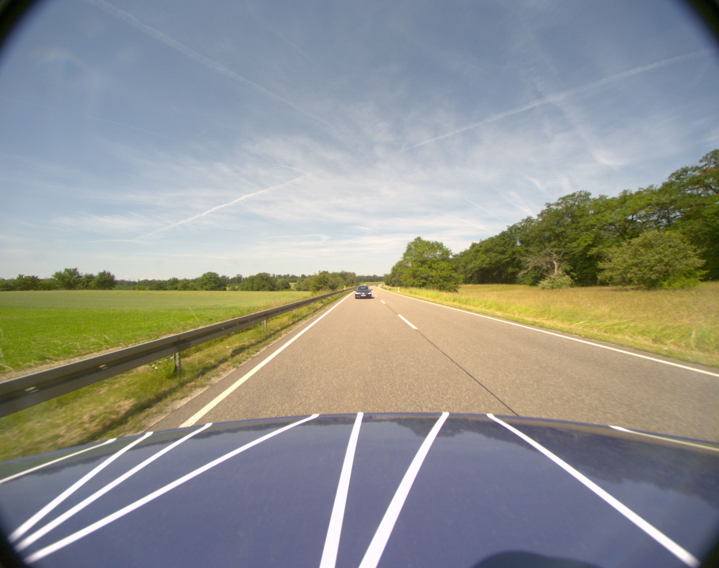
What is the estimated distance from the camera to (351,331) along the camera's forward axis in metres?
8.94

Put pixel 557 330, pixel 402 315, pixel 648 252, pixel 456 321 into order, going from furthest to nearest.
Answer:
pixel 648 252
pixel 402 315
pixel 456 321
pixel 557 330

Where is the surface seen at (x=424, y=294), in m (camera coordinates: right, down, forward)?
(8.25, 1.01, 32.91)

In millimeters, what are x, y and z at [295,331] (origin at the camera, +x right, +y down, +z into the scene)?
(-2424, 1658, 9292)

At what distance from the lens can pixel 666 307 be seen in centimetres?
1099

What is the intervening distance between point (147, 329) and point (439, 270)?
170 ft

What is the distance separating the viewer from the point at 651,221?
46.8 m

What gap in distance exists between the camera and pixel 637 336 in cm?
738

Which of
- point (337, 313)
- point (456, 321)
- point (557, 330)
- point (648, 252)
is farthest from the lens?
point (648, 252)

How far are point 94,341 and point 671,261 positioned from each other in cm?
4369

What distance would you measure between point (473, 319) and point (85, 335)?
27.5 m

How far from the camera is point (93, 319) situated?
28.8 m

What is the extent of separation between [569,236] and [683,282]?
45206 mm

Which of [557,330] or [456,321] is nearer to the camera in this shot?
[557,330]

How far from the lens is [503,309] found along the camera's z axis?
14931 mm

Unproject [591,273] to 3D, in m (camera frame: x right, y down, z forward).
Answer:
(49.17, -2.81, 53.86)

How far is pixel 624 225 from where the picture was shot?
153ft

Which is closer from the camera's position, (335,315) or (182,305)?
(335,315)

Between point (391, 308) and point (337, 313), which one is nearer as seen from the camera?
point (337, 313)

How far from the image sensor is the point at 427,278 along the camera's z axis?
60.1 metres

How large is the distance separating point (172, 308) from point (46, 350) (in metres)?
28.4

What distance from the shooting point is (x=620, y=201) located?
1862 inches

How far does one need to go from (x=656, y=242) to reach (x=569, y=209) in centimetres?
4730
